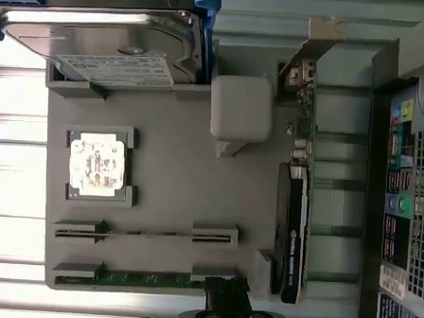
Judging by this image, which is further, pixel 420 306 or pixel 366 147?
pixel 366 147

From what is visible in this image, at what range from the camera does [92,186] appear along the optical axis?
291 mm

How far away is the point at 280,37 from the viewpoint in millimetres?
320

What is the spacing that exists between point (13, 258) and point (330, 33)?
0.299m

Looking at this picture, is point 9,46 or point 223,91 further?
point 9,46

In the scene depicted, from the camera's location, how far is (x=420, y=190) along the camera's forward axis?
250 mm

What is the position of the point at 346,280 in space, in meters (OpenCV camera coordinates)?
(0.115, 0.103, 0.312)

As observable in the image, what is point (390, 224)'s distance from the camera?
0.939 ft

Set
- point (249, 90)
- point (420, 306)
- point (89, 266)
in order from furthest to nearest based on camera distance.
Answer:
point (89, 266)
point (420, 306)
point (249, 90)

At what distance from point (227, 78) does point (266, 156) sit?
0.463ft

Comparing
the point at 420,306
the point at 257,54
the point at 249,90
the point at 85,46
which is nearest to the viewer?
the point at 249,90

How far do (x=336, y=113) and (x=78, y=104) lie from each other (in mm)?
215

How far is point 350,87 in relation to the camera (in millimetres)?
319

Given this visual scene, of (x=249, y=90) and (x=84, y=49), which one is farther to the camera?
(x=84, y=49)

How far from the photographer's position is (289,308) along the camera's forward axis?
1.016 feet

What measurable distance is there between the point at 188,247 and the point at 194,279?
2.8cm

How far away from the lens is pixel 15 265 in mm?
311

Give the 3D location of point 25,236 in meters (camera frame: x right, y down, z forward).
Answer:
(-0.159, 0.066, 0.311)

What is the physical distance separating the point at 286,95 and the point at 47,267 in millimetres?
238

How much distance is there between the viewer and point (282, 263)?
241 mm

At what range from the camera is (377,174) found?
29.8 centimetres

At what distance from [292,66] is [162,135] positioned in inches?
4.57

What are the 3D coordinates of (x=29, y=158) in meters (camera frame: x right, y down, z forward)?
(-0.155, 0.000, 0.314)
